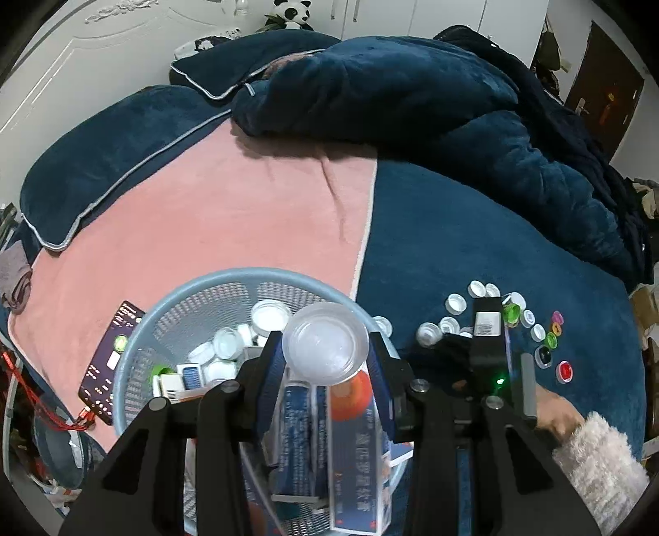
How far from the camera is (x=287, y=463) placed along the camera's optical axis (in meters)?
0.129

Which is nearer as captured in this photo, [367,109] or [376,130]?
[367,109]

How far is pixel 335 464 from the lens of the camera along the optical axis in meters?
0.132

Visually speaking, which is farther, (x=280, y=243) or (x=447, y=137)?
(x=447, y=137)

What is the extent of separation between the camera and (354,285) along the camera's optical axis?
337mm

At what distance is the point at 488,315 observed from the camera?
0.173 metres

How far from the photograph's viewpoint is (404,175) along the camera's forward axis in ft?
1.719

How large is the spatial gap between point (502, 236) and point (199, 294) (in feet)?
1.842

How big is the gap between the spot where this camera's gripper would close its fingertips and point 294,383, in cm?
6.1

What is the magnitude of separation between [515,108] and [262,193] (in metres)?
0.677

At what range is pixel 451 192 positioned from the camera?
515 millimetres

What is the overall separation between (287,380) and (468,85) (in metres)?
0.612

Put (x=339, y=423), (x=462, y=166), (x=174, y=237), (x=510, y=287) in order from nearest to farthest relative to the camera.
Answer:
(x=339, y=423), (x=174, y=237), (x=510, y=287), (x=462, y=166)

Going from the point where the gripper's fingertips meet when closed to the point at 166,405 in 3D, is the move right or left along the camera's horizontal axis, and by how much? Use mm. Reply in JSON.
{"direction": "left", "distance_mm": 55}

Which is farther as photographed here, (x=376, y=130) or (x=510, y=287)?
(x=376, y=130)

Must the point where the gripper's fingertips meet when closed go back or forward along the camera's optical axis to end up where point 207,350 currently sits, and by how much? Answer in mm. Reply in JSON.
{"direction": "forward", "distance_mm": 95}

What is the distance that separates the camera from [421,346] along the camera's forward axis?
287 millimetres

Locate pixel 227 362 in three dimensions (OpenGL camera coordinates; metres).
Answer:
(-0.103, -0.089, -0.234)

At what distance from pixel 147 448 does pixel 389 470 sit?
0.149 m

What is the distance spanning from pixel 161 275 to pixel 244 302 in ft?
0.518

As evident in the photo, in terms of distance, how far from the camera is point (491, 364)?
13.8 centimetres

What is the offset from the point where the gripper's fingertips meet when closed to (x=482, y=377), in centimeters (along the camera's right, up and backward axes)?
(10.8, -3.7, -1.3)

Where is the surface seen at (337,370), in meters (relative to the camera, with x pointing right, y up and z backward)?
(0.004, -0.045, -0.115)

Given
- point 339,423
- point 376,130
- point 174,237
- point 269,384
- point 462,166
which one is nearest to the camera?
point 269,384

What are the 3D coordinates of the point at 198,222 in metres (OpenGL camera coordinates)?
(-0.209, 0.084, -0.363)

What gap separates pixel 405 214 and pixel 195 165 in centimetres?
44.9

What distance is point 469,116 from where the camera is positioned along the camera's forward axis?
43.0cm
